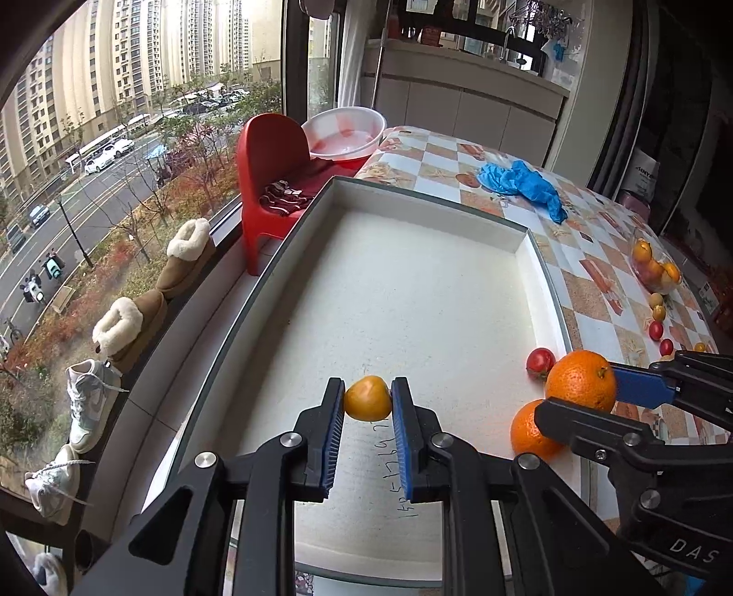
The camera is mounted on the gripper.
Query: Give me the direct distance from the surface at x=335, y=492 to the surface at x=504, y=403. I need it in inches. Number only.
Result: 4.6
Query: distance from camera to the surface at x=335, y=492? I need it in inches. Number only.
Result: 4.8
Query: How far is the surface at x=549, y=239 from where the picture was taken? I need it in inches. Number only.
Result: 12.3
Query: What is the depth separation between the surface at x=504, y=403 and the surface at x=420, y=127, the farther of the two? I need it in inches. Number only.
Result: 47.2
